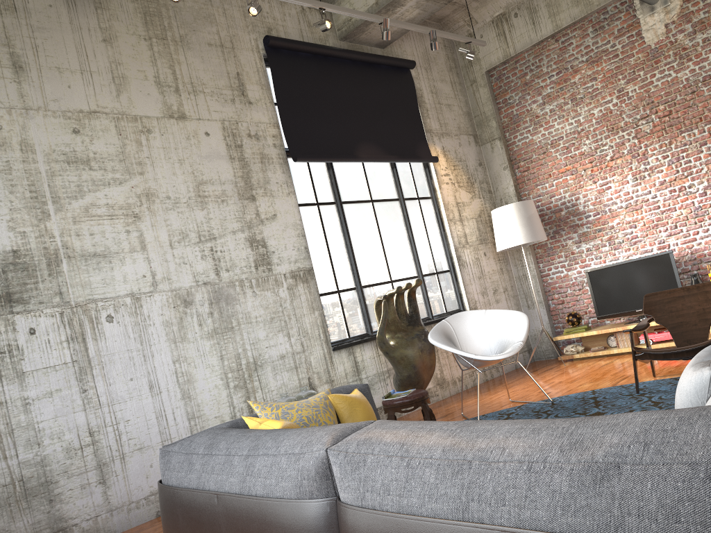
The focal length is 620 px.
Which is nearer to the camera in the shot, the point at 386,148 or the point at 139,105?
the point at 139,105

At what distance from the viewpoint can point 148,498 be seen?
5.07 metres

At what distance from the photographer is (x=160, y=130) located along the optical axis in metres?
5.82

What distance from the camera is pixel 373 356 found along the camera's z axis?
23.1 ft

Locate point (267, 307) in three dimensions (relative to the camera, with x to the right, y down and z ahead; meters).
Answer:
(-0.89, 0.22, 6.21)

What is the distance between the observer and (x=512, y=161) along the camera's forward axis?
9.11m

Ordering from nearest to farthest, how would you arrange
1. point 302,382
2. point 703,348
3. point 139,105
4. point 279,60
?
point 703,348 < point 139,105 < point 302,382 < point 279,60

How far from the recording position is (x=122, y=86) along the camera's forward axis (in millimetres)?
5652

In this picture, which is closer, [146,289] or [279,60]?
[146,289]

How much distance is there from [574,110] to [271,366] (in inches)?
214

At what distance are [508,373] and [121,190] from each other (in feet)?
18.3

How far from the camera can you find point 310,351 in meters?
6.46

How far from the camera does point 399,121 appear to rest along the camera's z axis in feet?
26.7

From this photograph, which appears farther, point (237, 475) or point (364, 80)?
point (364, 80)

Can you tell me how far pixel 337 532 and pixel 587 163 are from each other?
750cm

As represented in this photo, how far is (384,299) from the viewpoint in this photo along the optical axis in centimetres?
647

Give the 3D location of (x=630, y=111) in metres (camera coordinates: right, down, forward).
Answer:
(3.49, -2.22, 7.80)

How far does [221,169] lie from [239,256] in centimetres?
90

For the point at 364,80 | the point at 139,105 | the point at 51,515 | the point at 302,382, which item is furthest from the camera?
the point at 364,80

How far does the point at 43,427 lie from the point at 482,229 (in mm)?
6290

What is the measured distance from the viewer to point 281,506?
2098 mm

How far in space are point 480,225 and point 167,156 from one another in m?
4.75

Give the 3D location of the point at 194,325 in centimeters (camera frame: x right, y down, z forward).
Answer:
(-148, 36, 565)
